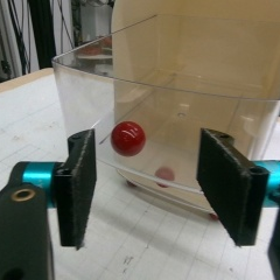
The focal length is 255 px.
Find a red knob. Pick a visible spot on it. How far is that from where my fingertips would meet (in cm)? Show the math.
Where the fingertips would meet: at (141, 154), depth ≈ 11.2 cm
Red knob: at (127, 139), depth ≈ 11.8 cm
Forward = object depth - fingertip depth = 11.8 - 11.2 = 0.6 cm
Right of the fingertips ≈ -0.6 cm
Down from the fingertips ≈ -0.7 cm
Distance = √(forward² + right² + down²) = √(0.6² + (-0.6)² + (-0.7)²) = 1.1 cm
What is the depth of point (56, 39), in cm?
139.7
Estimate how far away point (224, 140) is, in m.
0.088
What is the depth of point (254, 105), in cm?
10.3
